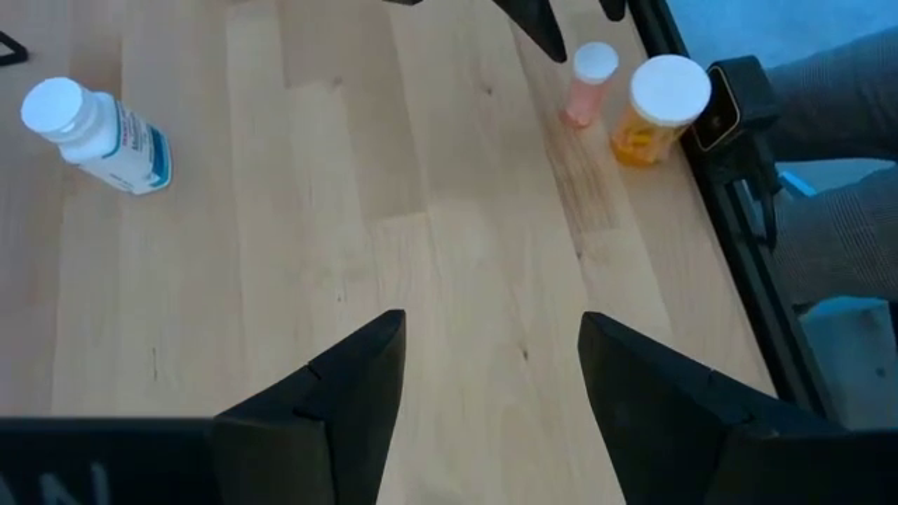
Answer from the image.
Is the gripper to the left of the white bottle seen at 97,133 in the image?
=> no
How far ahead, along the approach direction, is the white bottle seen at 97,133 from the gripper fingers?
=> approximately 0.203m
